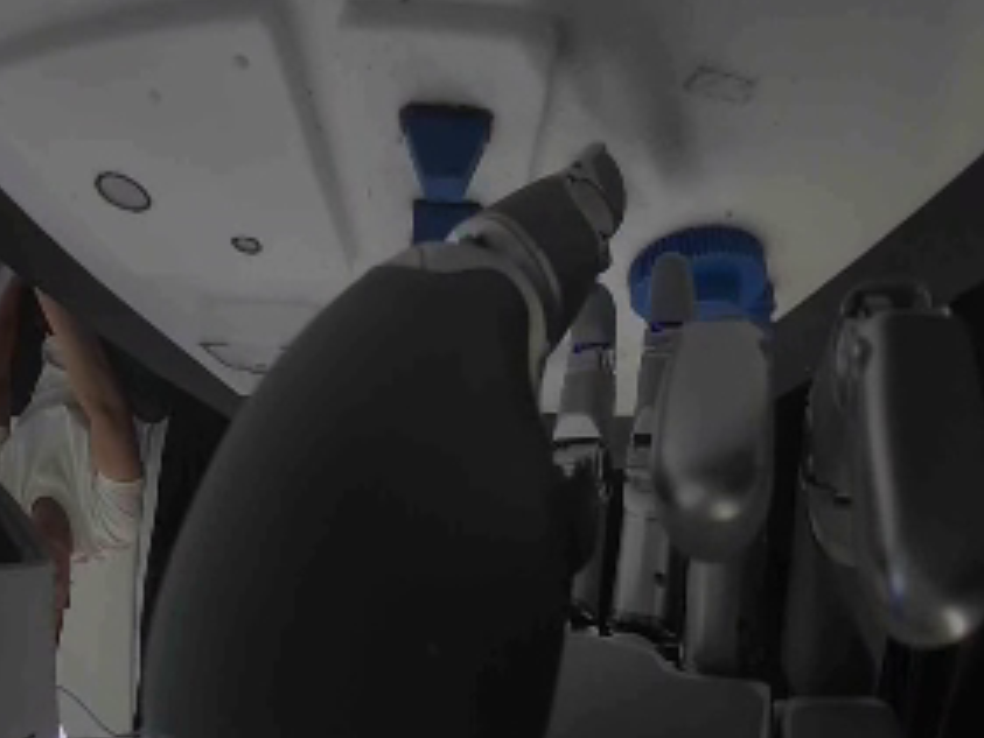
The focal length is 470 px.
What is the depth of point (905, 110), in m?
0.11
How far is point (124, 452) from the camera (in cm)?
86.9
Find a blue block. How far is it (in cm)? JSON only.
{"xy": [442, 141], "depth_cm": 11.1}
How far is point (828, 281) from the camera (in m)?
0.19
